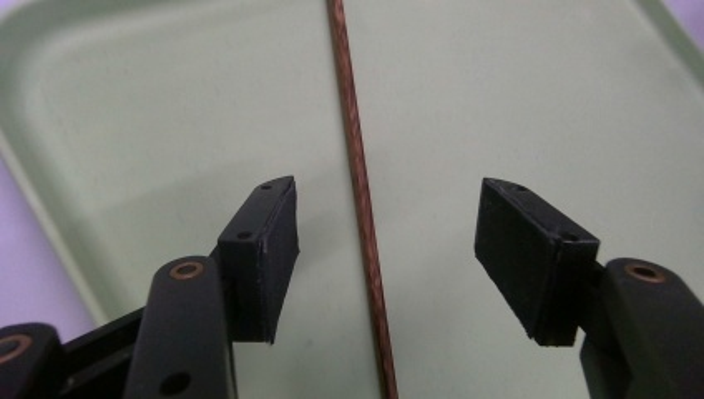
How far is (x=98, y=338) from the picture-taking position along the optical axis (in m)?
0.061

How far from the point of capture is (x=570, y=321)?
2.86 inches

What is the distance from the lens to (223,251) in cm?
7.0

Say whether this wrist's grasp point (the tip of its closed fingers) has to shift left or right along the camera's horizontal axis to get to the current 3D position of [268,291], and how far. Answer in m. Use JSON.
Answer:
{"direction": "left", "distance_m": 0.027}

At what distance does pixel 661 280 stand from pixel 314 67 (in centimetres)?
13.3

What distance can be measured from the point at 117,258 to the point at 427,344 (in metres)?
0.108

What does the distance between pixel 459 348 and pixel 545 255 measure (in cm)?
8.0

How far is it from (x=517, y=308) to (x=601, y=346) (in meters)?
0.018

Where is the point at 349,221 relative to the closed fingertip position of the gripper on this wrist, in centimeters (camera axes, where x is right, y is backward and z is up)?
(-1.1, -2.3, -0.1)

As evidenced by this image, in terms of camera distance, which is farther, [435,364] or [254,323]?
[435,364]

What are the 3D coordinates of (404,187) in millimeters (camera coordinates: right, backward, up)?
(22, -150, 5)

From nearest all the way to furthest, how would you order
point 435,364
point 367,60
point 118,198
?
point 118,198, point 435,364, point 367,60

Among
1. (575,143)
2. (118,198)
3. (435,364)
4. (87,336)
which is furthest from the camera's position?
(575,143)

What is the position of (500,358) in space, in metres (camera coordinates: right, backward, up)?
(0.059, -0.142, -0.063)

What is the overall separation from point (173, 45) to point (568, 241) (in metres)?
0.141

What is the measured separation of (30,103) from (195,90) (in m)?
0.048

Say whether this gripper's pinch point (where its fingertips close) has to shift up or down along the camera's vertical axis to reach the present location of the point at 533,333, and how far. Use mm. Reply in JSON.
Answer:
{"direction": "down", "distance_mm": 20}

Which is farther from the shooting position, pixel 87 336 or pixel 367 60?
pixel 367 60

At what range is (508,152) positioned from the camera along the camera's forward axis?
0.177 m

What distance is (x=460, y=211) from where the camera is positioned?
15.6 centimetres

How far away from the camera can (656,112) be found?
235 millimetres

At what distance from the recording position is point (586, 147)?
200mm

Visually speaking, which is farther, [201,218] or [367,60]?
[367,60]

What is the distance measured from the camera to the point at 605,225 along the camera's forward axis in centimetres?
18.5

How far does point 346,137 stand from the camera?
0.481 ft

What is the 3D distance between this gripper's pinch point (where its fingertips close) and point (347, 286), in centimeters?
3.0

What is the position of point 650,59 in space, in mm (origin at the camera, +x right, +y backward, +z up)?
(210, -253, 99)
